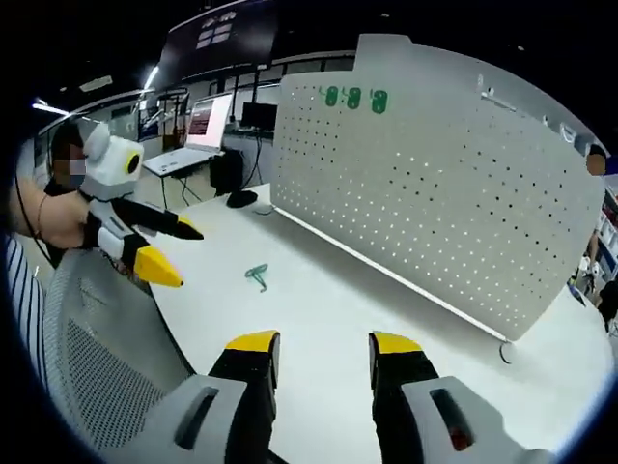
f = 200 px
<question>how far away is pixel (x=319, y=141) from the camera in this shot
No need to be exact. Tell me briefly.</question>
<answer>Estimated at 39 cm.</answer>
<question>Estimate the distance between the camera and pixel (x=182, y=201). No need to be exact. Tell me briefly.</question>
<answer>Estimated at 203 cm.</answer>
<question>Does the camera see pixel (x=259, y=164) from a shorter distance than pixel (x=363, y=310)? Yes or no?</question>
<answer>no</answer>
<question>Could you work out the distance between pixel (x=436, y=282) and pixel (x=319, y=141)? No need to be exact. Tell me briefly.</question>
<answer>Looks like 37 cm.</answer>
